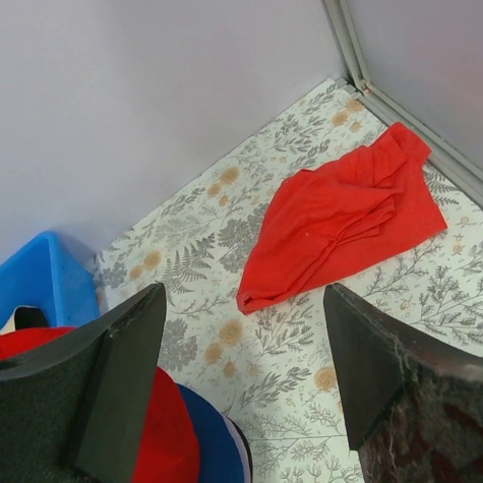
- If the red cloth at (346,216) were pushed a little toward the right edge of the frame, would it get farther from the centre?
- yes
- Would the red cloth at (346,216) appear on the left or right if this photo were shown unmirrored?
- right
